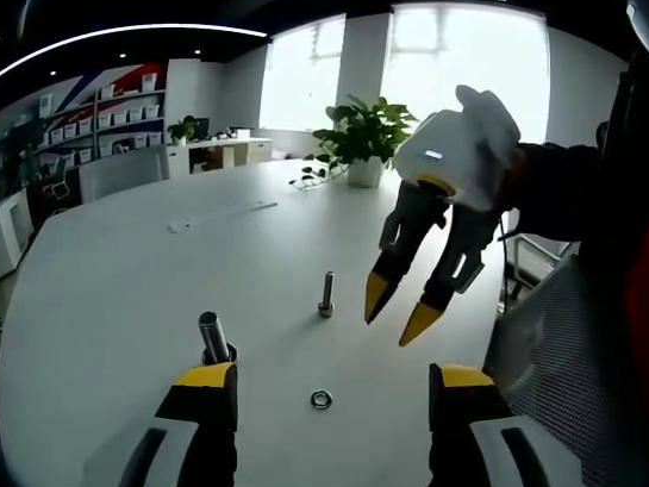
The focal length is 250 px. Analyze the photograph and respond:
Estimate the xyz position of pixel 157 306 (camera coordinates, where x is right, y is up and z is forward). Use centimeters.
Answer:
(-22.1, -8.0, 27.2)

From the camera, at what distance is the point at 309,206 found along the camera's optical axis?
2.223 feet

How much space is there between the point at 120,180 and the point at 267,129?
3556mm

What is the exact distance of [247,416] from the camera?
0.171 metres

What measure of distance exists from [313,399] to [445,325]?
0.203 metres

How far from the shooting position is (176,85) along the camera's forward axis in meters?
3.800

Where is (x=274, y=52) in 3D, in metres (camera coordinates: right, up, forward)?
(-0.889, 3.370, 3.441)

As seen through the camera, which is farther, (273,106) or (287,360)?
(273,106)

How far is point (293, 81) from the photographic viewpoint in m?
3.361

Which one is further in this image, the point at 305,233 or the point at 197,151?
the point at 197,151

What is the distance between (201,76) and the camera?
161.61 inches

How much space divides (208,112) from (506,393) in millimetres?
6044

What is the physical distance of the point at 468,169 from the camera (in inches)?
4.72

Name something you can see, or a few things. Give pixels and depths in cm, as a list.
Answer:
- washer (320,399): 19.6 cm
- small bolt (328,294): 28.7 cm

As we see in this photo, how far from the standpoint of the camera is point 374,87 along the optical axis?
2432 mm

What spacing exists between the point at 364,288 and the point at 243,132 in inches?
152.67

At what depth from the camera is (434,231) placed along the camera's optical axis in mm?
617

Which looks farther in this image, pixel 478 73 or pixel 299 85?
pixel 299 85
